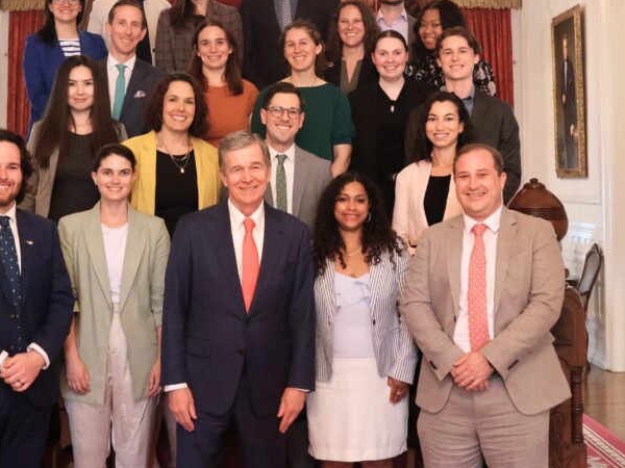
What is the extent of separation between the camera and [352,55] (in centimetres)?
525

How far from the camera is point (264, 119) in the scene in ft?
13.7

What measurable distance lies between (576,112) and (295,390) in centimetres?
624

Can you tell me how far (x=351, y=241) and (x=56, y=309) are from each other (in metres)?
1.26

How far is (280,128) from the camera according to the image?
4.12 meters

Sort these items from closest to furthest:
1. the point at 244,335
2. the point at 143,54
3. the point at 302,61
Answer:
the point at 244,335, the point at 302,61, the point at 143,54

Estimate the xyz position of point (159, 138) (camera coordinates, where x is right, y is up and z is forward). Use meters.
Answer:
(-0.73, 0.45, 4.19)

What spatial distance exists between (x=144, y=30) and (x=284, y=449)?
2.74 meters

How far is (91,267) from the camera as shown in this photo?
3.72 m

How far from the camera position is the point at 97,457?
12.3ft

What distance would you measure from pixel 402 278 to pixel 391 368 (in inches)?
15.1

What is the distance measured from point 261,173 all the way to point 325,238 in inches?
18.6

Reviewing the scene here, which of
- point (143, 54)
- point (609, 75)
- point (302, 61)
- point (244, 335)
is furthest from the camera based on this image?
point (609, 75)

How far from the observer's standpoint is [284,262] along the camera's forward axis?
3532mm

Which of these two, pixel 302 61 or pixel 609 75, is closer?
pixel 302 61

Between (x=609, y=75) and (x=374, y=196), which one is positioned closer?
(x=374, y=196)

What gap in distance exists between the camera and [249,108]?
473 centimetres

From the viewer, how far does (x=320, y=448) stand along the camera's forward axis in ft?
12.2

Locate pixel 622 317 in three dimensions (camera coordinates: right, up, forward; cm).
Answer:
(280, -76, 822)

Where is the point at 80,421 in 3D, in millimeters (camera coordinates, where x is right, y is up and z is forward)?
(-980, -795, 3726)

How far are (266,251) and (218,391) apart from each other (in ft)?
1.90

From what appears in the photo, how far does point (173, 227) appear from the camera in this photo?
4.14 metres

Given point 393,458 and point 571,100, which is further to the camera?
point 571,100
